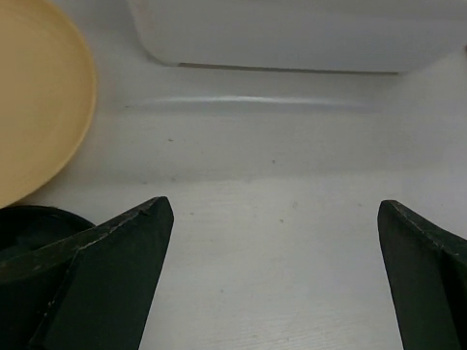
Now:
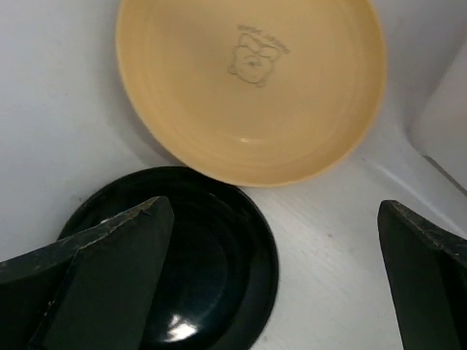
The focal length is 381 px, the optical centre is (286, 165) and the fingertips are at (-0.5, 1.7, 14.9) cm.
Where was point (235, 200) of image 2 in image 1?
[26, 216]
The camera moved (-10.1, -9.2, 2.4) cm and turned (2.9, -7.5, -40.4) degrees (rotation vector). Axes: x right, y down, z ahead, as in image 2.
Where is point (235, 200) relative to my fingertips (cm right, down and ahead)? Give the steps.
Same point in image 1: (26, 216)
Lens distortion: small
With the camera's turn undone = (26, 216) rotated by (-2.9, 7.5, 40.4) degrees = (111, 78)
Parallax in x = 111 - 235 = -124 px
Pixels from centre = 111 - 286 = -175 px
Depth = (focal length * move right - pixels from centre * move ahead) / parallax = (381 * (-10.1) - (-175) * 2.4) / (-124) = (-3848.1 - (-420)) / (-124) = -3428.1 / (-124) = 27.6 cm
Right of the camera = (x - centre x) * depth / focal length = (235 - 286) * 27.6 / 381 = -3.7 cm
Down from the camera = (y - centre y) * depth / focal length = (200 - 165) * 27.6 / 381 = 2.5 cm
Offset = (right, down, depth) - fingertips = (-3.7, 2.5, 27.6) - (-0.5, 1.7, 14.9) = (-3.2, 0.8, 12.7) cm
If I closed now, would that point be between the fingertips? no
